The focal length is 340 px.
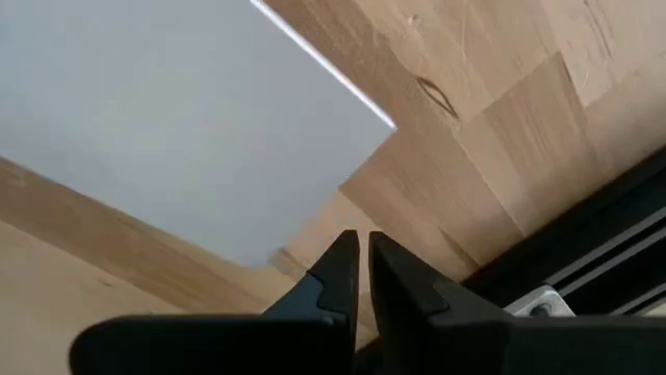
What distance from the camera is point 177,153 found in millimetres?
109

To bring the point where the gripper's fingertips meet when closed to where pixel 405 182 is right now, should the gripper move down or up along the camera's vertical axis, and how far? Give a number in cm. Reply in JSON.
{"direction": "up", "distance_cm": 2.1}

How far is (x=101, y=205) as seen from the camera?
11.4cm

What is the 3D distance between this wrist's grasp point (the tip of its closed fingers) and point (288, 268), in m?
0.05

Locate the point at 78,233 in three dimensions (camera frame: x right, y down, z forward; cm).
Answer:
(-9.1, 1.6, 11.9)

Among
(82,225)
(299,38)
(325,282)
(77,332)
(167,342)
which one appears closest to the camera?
(167,342)

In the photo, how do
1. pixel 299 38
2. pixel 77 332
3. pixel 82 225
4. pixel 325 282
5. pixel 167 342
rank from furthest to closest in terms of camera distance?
pixel 77 332 > pixel 82 225 > pixel 299 38 > pixel 325 282 > pixel 167 342

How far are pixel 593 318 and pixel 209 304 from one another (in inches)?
5.63

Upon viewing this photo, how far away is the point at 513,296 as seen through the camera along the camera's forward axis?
0.15 meters

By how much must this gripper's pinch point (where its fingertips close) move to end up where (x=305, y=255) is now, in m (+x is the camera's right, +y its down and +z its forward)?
(-0.023, 0.009, 0.032)

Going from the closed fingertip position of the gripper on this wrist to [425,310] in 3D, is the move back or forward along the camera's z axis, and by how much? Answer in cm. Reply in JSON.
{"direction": "back", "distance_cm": 5.0}

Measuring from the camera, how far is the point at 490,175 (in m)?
0.14

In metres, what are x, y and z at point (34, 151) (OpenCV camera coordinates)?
(-0.091, -0.011, 0.101)

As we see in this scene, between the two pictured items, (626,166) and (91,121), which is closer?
(91,121)

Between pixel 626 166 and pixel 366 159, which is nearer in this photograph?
pixel 366 159

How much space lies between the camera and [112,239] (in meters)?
0.12

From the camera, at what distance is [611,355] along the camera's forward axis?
3.6 centimetres

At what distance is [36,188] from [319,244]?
98 millimetres

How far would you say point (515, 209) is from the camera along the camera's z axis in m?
0.15

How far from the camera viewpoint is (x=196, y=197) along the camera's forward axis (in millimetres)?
118

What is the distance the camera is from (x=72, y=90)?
0.09m

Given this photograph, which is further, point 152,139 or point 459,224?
point 459,224

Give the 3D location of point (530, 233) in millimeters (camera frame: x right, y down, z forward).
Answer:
(92, 21, 157)

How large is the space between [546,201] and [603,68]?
57 millimetres

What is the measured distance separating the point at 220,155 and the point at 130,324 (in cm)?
8.3

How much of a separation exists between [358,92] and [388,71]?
0.01 metres

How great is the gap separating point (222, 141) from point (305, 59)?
0.04m
